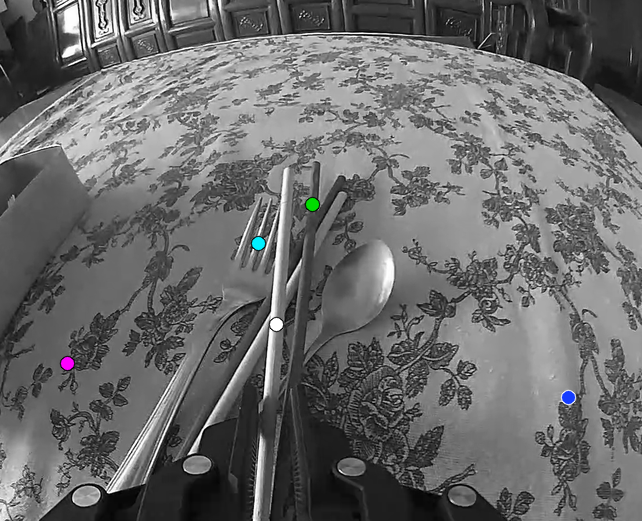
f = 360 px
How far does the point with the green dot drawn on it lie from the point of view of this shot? Approximately 205 mm
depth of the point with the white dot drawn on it Approximately 140 mm
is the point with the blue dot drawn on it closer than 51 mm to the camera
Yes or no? No
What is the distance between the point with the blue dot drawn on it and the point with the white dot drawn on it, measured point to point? Approximately 134 mm
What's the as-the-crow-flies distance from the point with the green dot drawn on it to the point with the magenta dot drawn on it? Approximately 161 mm
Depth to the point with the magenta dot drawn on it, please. Approximately 144 mm
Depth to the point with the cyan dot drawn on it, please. Approximately 190 mm
